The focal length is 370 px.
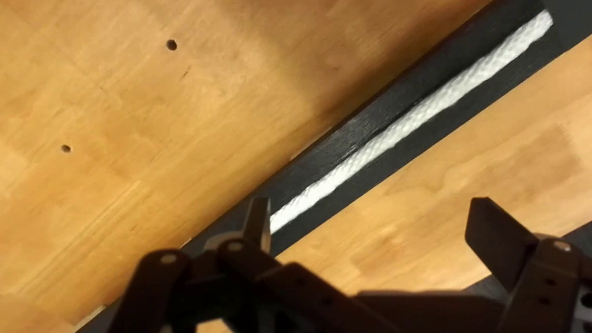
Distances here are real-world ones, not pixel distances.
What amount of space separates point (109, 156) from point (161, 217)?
0.087m

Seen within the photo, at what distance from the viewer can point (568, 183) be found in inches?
15.85

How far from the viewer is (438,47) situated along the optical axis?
11.37 inches

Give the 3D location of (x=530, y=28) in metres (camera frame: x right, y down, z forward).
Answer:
(0.175, -0.103, 0.274)

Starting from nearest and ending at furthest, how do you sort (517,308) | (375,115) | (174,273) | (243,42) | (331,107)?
(517,308), (174,273), (375,115), (243,42), (331,107)

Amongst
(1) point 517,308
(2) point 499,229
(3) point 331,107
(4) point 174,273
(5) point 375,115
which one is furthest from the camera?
(3) point 331,107

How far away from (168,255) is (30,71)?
33.7cm

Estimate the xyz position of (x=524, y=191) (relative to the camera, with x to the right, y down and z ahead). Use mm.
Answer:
(256, 28, 407)

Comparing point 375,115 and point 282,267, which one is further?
point 375,115

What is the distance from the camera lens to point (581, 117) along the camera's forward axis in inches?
14.47

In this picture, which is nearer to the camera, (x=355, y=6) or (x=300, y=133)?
(x=355, y=6)

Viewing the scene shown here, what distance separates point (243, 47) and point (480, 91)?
0.678ft

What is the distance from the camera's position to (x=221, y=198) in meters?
0.412

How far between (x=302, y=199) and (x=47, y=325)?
0.422 metres

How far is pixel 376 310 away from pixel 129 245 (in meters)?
0.418

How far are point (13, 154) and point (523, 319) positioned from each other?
1.511ft

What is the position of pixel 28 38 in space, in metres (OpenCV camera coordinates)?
(-0.237, -0.114, 0.333)

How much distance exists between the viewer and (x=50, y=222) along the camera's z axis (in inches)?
16.73

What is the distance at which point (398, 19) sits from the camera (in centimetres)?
32.5

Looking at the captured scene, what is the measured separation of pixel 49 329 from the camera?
507 mm

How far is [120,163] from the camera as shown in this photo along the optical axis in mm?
391

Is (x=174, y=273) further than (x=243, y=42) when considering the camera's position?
No

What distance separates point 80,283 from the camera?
18.45 inches
